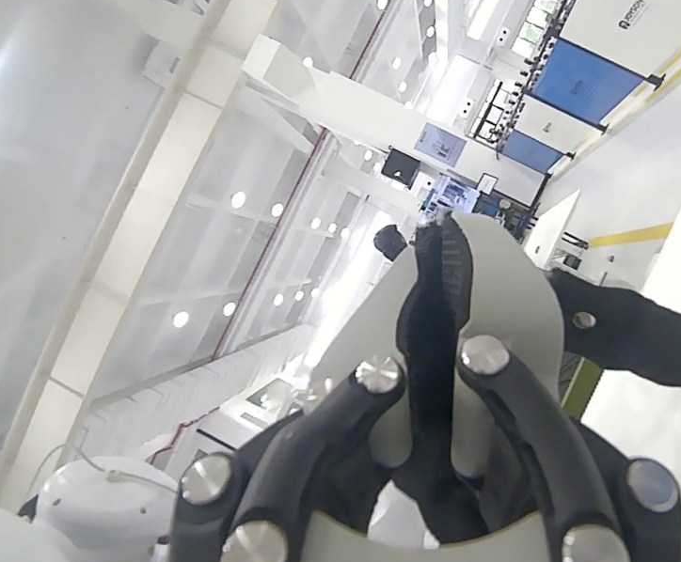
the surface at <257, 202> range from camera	6.51 metres
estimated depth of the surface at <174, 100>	4.37 metres
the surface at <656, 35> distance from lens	2.84 metres
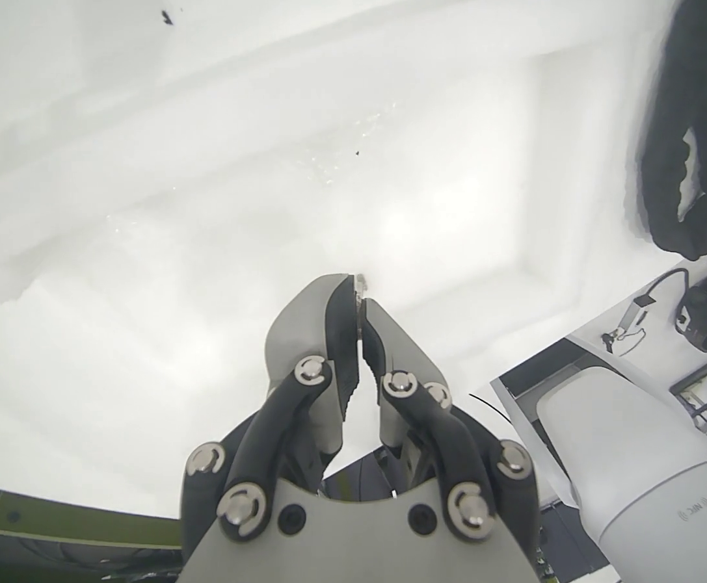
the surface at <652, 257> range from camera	0.27 metres
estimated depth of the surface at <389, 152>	0.14 metres
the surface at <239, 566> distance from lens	0.05 metres
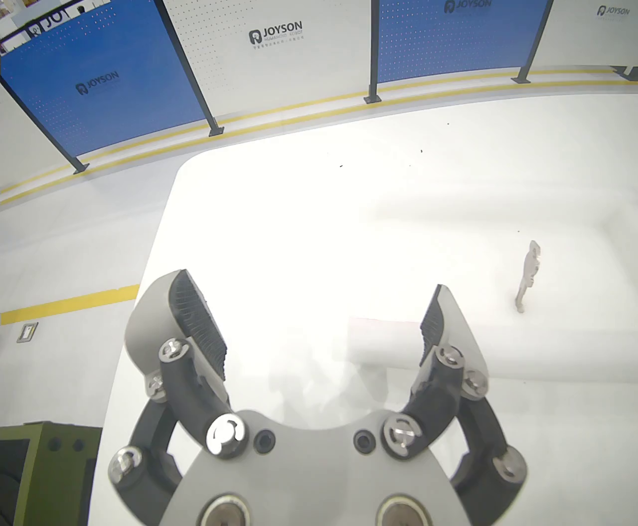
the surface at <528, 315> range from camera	0.16 metres
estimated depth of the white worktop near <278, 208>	0.28 metres
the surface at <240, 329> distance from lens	0.19 metres
